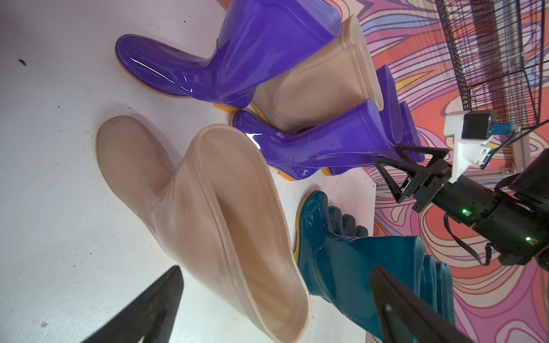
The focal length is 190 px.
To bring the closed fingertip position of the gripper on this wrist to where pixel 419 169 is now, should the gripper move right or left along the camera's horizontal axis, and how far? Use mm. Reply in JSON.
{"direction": "right", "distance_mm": 232}

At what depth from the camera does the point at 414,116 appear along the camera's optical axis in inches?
24.49

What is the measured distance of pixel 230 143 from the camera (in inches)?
5.88

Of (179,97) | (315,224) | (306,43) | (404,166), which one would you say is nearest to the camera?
(306,43)

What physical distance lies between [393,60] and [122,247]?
2.310 feet

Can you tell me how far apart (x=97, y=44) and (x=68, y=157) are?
17.7cm

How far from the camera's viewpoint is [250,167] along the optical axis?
0.545 feet

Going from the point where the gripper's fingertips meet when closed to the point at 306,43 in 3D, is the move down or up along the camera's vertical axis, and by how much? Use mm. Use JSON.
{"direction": "up", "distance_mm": 213}

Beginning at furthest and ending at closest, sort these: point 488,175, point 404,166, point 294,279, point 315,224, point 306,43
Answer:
point 488,175 → point 315,224 → point 404,166 → point 306,43 → point 294,279

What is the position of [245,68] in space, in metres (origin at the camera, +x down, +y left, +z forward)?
(-0.142, 0.045, 0.290)

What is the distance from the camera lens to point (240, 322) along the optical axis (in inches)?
15.33

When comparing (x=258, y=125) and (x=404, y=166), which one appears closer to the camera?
(x=404, y=166)

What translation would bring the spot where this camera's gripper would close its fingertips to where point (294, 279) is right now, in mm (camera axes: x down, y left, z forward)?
(41, -17, 74)

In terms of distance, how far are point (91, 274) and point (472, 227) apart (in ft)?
1.792

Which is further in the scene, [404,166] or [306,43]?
[404,166]

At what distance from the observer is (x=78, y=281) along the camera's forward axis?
0.842ft

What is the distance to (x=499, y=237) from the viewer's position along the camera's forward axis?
258 mm

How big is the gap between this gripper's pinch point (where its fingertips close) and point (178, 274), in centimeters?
4.7

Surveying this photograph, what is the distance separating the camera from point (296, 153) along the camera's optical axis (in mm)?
428

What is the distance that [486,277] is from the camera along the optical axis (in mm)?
569

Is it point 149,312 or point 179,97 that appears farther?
point 179,97

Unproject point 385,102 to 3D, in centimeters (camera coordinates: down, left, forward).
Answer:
(-12.7, -22.4, 39.0)

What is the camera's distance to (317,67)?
0.363 meters

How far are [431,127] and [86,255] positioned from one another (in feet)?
2.935

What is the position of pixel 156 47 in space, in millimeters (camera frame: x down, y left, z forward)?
(-193, 202, 325)

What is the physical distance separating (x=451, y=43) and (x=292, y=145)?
435 millimetres

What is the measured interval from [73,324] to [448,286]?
2.264 feet
